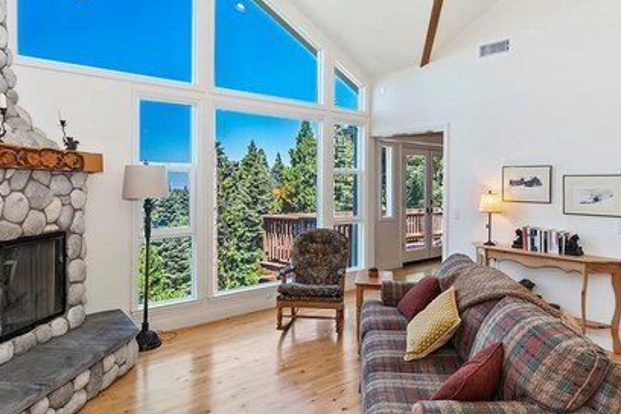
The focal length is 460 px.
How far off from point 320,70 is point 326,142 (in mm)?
981

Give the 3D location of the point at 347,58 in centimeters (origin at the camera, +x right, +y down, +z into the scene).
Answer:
(54, -212, 641)

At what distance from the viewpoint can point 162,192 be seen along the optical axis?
432 centimetres

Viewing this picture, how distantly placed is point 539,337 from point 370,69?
5239 millimetres

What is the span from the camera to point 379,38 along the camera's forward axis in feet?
18.8

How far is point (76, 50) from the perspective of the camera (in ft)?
14.1

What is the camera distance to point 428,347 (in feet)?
8.86

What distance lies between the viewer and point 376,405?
7.14 ft

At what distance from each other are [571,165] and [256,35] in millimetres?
3852

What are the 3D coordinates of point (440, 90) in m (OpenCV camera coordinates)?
(1.67, -1.49, 5.68)

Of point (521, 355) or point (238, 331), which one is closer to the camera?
point (521, 355)

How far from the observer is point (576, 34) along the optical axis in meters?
4.26

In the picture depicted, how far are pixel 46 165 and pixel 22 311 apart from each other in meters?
1.08

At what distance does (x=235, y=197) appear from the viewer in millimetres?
5514

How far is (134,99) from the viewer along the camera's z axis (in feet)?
15.2

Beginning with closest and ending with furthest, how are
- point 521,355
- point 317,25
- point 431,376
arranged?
point 521,355, point 431,376, point 317,25

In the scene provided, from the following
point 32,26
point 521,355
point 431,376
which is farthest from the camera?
point 32,26

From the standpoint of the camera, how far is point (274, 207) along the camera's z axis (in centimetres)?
587

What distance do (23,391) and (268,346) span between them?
2062 mm

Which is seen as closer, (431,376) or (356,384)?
(431,376)

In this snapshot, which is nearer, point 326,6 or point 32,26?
point 32,26

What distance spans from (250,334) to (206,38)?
3201 mm

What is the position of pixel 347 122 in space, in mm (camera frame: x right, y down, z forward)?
(549, -1224, 6523)
